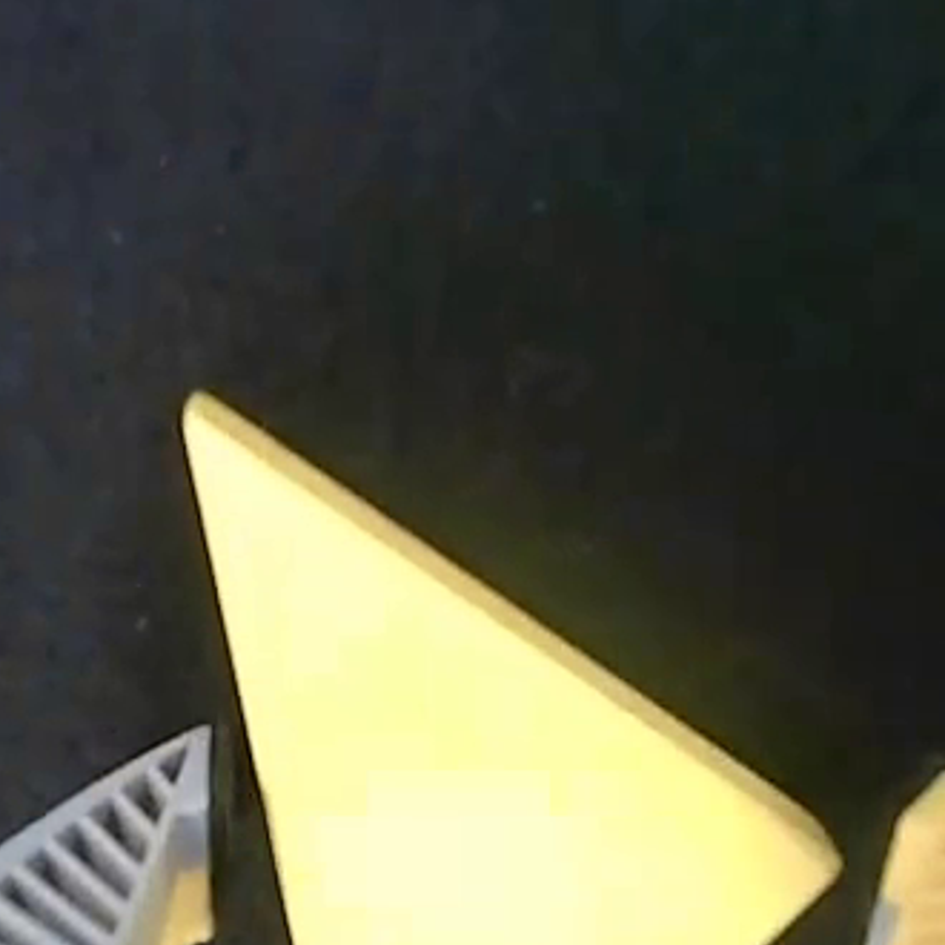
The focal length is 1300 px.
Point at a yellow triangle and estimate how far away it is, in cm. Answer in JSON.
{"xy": [528, 871], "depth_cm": 11.4}
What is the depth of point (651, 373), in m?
0.107
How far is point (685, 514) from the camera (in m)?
0.111
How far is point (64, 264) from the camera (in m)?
0.104
